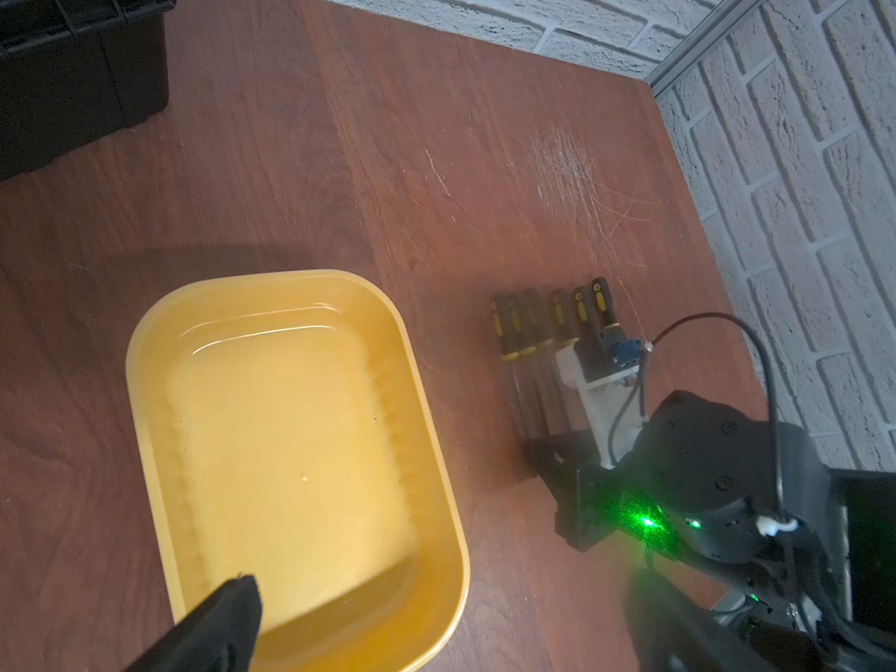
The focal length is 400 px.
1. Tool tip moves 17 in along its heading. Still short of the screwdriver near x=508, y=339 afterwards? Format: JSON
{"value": false}
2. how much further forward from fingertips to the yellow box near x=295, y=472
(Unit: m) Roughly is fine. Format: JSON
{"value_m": 0.17}
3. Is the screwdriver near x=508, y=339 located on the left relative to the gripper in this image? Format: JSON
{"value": false}
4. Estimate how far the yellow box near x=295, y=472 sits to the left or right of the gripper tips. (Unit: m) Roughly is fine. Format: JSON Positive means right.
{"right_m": -0.11}
